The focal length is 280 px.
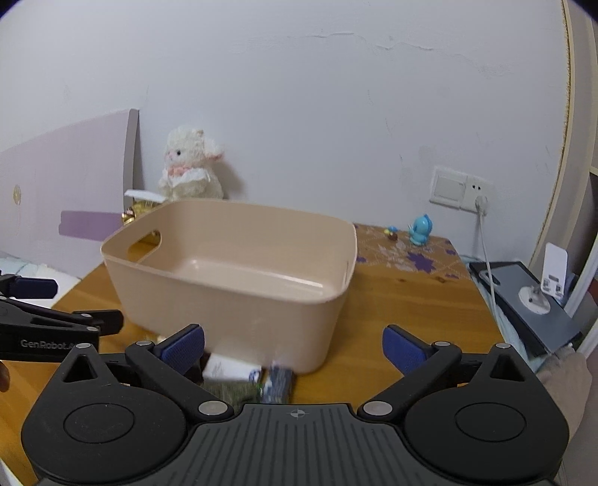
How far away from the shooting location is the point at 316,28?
46.3 cm

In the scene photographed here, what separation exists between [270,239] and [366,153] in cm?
34.0

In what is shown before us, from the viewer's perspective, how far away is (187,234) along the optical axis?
0.450 m

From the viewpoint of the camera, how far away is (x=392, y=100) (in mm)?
526

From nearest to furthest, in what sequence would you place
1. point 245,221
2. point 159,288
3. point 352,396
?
point 159,288
point 352,396
point 245,221

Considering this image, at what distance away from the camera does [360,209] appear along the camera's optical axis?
67.1 cm

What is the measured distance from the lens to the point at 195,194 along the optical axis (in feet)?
1.909

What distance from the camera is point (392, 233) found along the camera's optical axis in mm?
615

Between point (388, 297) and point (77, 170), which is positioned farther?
point (77, 170)

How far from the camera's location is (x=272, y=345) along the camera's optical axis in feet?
0.857

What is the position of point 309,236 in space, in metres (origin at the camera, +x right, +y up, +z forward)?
(0.016, 0.039, 0.411)

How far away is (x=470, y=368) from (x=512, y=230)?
2.523ft

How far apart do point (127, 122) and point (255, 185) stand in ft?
1.352

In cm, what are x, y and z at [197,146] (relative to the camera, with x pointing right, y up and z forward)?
(-22.6, 25.9, 55.9)

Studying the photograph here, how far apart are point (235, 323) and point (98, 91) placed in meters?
0.877

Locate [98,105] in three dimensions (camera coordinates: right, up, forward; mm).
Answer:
(-624, 491, 602)

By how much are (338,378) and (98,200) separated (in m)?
0.803

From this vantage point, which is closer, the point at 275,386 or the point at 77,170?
the point at 275,386

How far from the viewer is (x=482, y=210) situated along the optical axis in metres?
0.584

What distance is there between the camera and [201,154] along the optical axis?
56.9cm

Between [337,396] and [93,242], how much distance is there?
85.2 centimetres

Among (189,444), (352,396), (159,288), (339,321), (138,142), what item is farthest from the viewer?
(138,142)
